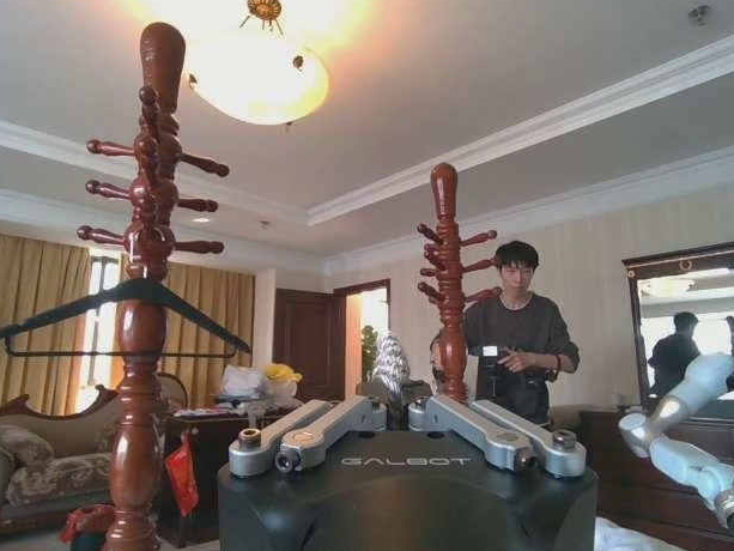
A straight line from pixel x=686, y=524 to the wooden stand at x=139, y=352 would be 2.94 m long.
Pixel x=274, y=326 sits 5.17 m from the camera.
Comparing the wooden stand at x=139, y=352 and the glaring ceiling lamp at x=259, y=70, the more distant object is the glaring ceiling lamp.
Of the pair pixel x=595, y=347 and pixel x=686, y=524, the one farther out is pixel x=595, y=347.
